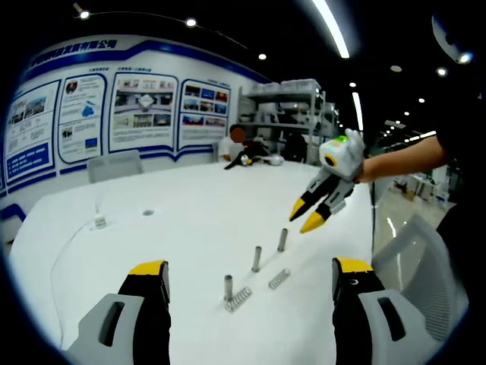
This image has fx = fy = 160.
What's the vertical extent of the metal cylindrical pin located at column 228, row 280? 5.7 centimetres
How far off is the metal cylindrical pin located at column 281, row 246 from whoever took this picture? 34.2 centimetres
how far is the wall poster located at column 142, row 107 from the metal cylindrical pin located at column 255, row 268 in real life 220.6 centimetres
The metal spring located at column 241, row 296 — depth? 21.9 centimetres
